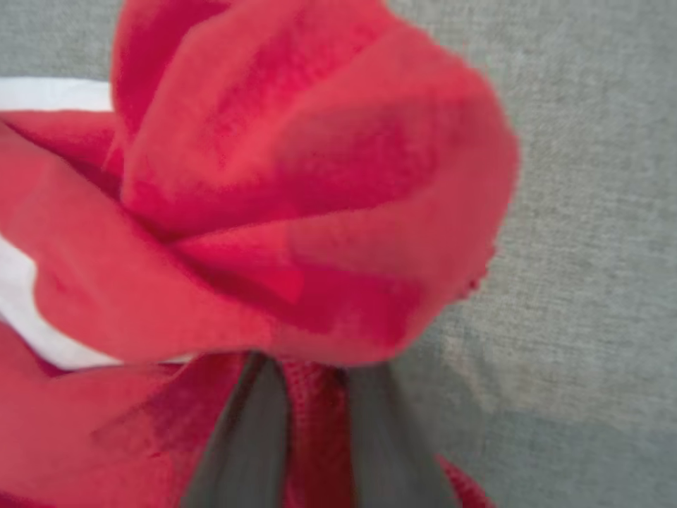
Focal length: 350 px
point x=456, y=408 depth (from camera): 9.7 centimetres
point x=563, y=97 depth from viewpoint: 9.1 centimetres
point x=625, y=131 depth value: 9.1 centimetres
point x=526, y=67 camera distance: 9.1 centimetres
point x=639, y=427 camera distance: 9.6 centimetres
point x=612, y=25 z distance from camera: 9.1 centimetres
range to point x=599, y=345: 9.4 centimetres
